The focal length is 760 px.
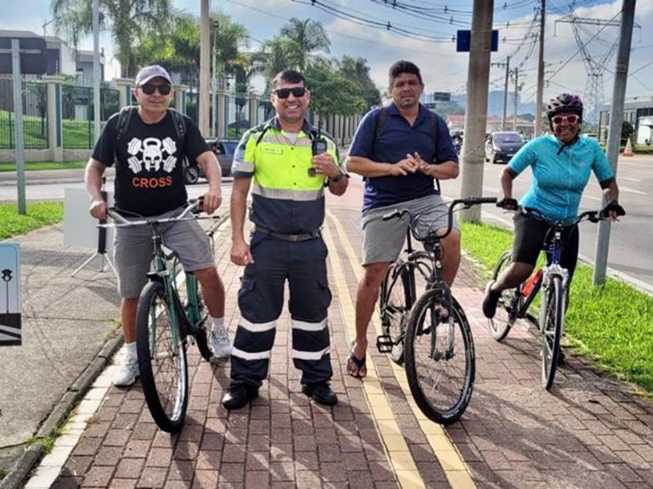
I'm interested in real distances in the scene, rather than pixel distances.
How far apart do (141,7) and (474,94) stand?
121 feet

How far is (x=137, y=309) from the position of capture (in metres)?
4.47

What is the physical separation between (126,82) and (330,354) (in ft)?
97.3

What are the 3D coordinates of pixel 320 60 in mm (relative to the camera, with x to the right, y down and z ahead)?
(-459, -14554, 59805)

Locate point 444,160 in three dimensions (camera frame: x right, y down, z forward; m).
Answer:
(0.77, -0.55, 4.93)

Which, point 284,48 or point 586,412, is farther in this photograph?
point 284,48

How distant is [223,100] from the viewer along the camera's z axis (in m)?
44.6

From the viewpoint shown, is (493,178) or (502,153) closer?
(493,178)

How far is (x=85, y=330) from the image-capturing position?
6.24m

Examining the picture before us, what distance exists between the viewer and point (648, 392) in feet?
16.5

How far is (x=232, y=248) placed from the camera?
4.49 metres

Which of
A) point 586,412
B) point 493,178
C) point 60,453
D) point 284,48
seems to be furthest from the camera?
point 284,48

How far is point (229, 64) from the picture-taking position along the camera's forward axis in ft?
182

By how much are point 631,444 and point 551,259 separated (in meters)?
1.52

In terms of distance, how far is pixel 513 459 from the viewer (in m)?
3.95

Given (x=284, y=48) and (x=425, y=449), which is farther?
(x=284, y=48)

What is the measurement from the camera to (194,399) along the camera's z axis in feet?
15.5

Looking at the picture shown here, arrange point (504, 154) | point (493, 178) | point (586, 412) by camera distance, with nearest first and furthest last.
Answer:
point (586, 412) → point (493, 178) → point (504, 154)

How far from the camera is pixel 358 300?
5125 mm

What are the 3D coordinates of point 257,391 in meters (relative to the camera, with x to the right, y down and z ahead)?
(-0.44, 0.93, 4.78)

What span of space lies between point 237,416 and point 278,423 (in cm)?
26

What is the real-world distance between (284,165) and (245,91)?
52.4 meters

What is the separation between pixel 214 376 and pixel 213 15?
5079cm
